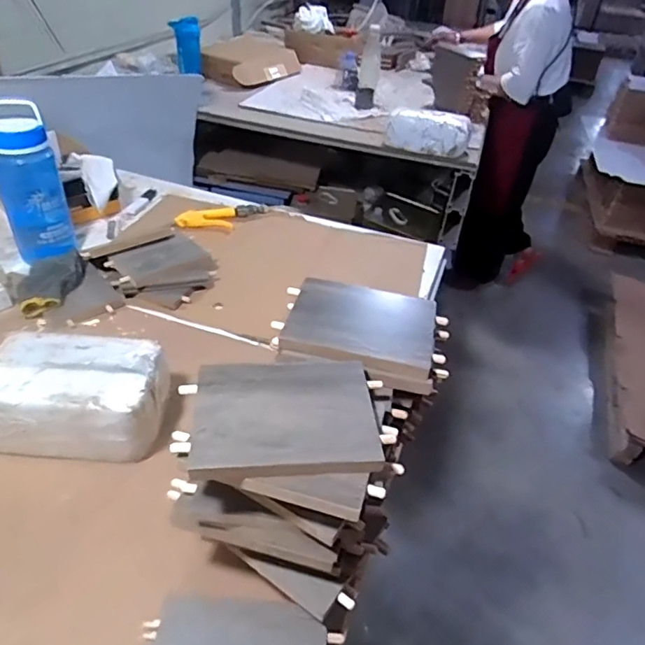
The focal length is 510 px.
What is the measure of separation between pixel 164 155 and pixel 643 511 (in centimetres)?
210.1

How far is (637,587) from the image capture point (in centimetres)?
158.7

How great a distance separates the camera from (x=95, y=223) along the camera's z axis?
1.121 m

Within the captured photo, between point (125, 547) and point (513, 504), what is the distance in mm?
1538

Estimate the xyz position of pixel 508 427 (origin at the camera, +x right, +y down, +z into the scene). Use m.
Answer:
(0.715, 0.404, 1.966)

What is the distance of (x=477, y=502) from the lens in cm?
172.5

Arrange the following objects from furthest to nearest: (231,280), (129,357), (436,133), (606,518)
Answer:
(606,518), (436,133), (231,280), (129,357)

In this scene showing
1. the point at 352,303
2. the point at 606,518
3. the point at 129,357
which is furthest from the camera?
the point at 606,518

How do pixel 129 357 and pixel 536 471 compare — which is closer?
pixel 129 357

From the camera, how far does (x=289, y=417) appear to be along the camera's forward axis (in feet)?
1.413

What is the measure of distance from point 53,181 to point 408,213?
1421mm

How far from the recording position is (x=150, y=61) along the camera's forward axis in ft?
6.159

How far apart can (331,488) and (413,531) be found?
1.330 metres

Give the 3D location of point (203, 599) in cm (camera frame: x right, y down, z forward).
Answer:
(-11.8, 27.5, 50.9)

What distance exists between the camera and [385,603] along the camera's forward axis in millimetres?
1367

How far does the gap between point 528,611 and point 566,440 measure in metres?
0.681

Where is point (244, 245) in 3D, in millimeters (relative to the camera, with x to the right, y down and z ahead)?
(-165, -163, 1083)

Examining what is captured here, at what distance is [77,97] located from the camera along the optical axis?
1599 mm

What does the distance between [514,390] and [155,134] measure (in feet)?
5.558

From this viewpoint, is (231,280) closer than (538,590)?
Yes

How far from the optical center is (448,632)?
4.524ft

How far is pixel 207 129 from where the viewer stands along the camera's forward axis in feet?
5.997

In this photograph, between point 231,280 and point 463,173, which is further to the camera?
point 463,173
